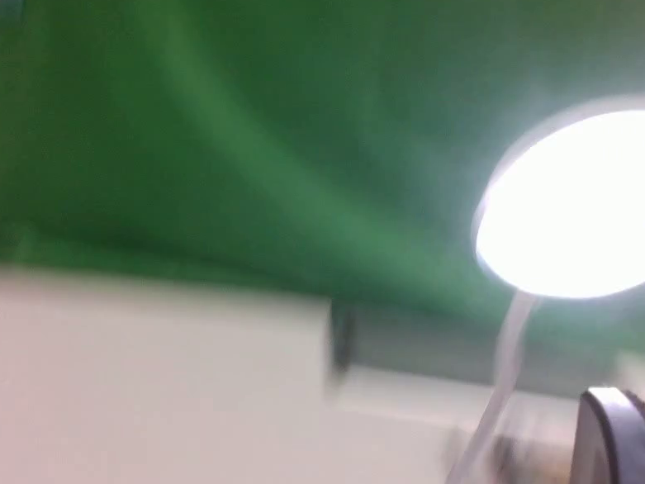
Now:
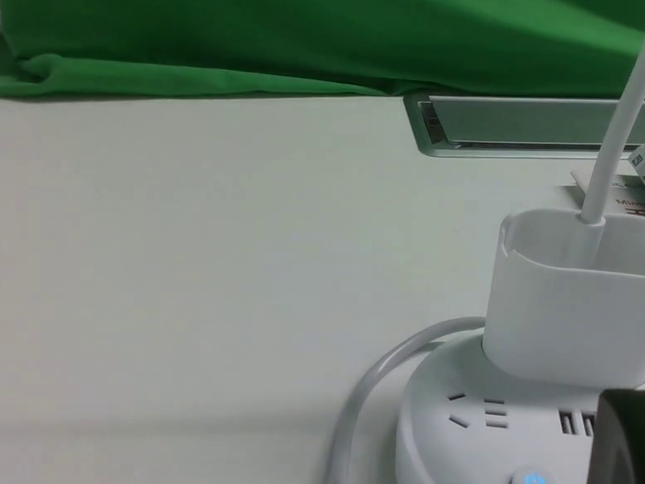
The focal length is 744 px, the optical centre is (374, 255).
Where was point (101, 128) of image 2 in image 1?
[58, 306]
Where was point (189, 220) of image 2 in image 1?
[121, 429]
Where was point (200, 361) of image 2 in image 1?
out of view
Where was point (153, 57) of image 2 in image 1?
[117, 236]
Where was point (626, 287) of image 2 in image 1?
out of view
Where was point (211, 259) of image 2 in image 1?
[134, 479]
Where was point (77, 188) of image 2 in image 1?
[27, 378]
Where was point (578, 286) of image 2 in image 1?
out of view
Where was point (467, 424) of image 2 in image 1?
out of view
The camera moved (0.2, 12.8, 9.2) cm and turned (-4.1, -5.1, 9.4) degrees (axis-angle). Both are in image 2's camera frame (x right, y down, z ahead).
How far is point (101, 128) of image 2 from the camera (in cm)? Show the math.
Same point in image 1: (58, 306)
Lens distortion: small
Corrected for the turn = (58, 306) rotated by (4.1, 5.1, -9.4) degrees = (142, 296)
Parallax in y = 296 − 128 = 168 px
Pixels from centre = 296 − 255 = 41 px
Depth = (focal length × move down − pixels from centre × move ahead) ÷ parallax = (744 × 12.8 − 41 × 9.2) ÷ 168 = (9523.2 − 377.2) ÷ 168 = 9146 ÷ 168 = 54.4 cm
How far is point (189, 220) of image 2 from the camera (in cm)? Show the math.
Same point in image 1: (121, 429)
Lens distortion: small
Corrected for the turn = (121, 429) rotated by (4.1, 5.1, -9.4) degrees = (222, 402)
Parallax in y = 402 − 220 = 182 px
Pixels from centre = 402 − 255 = 147 px
Depth = (focal length × move down − pixels from centre × move ahead) ÷ parallax = (744 × 12.8 − 147 × 9.2) ÷ 182 = (9523.2 − 1352.4) ÷ 182 = 8170.8 ÷ 182 = 44.9 cm
